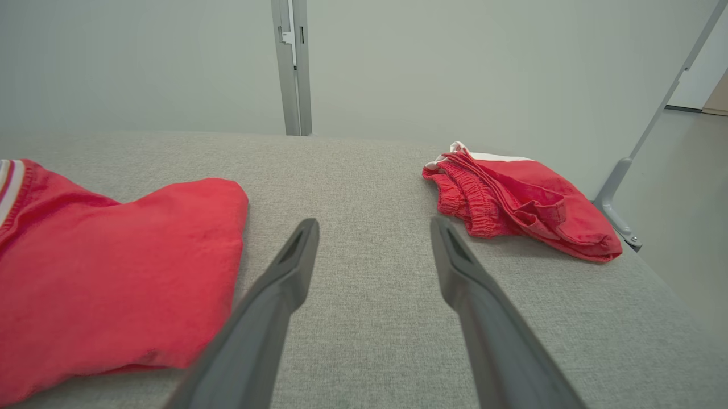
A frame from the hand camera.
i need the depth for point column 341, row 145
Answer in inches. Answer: 16.6 in
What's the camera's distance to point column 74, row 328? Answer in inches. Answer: 6.0 in
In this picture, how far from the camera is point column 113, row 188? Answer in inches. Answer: 11.9 in
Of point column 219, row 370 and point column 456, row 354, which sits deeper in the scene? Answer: point column 456, row 354
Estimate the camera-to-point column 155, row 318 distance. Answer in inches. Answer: 6.5 in
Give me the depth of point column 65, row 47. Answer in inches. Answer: 23.2 in
